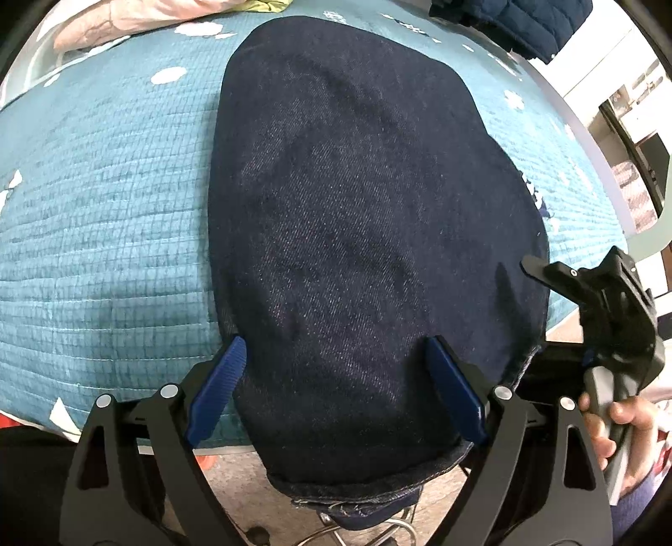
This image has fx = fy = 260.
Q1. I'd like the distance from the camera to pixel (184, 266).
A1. 14.4 cm.

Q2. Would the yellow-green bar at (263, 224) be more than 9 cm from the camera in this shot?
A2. The camera can't see the yellow-green bar from here.

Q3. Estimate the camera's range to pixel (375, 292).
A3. 12.3 cm.

